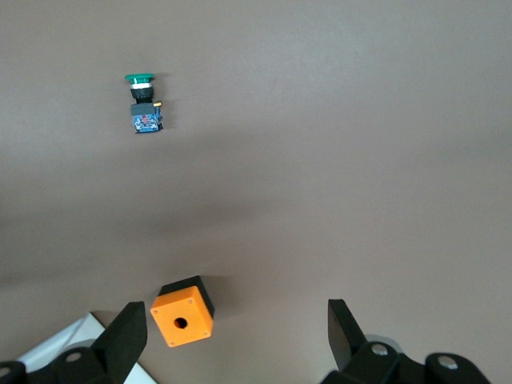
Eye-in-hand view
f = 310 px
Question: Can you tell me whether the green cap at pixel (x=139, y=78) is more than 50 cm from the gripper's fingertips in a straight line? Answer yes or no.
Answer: no

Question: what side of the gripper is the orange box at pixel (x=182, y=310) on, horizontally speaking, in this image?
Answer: left

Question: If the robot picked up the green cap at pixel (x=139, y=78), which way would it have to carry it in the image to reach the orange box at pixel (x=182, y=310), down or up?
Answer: down

